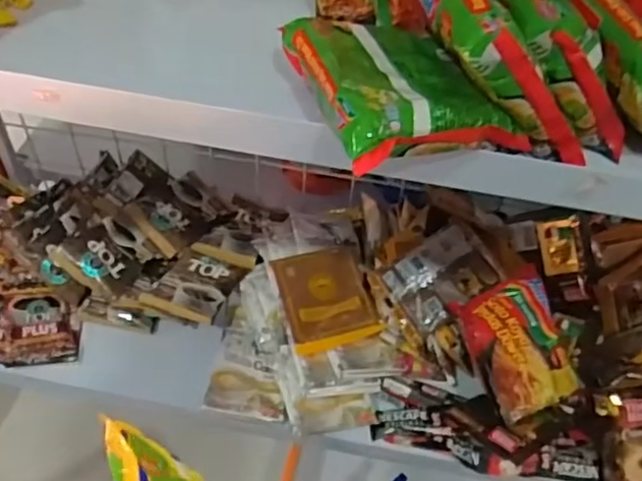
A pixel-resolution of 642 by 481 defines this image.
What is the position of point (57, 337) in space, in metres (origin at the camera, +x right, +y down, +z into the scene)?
(-0.292, 0.107, 0.717)

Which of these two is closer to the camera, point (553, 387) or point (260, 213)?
point (553, 387)

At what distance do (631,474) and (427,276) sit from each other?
0.893ft

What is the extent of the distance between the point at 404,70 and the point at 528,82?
7.0 centimetres

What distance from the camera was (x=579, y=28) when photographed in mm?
330

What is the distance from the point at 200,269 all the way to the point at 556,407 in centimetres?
41.9

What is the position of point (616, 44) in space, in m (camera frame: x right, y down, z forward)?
(0.159, -0.106, 0.344)

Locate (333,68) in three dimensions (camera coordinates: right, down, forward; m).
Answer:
(0.007, -0.093, 0.348)

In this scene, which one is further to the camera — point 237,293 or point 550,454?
point 237,293

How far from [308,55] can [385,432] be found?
438mm

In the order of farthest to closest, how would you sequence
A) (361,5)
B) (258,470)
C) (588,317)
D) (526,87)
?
(258,470)
(588,317)
(361,5)
(526,87)

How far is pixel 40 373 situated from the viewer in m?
0.711

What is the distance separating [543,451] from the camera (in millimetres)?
629

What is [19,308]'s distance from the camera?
2.395 ft

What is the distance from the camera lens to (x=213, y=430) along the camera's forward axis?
40.57 inches

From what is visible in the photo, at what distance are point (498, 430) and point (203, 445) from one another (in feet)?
1.832

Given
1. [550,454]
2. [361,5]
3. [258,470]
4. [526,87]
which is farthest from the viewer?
[258,470]

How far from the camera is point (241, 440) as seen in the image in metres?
1.025

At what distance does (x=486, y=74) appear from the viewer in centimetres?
31.6

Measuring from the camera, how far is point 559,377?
64.0cm

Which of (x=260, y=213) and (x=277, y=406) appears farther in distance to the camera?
(x=260, y=213)

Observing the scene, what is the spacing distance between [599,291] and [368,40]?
446mm

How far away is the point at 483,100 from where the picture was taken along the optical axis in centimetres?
34.6
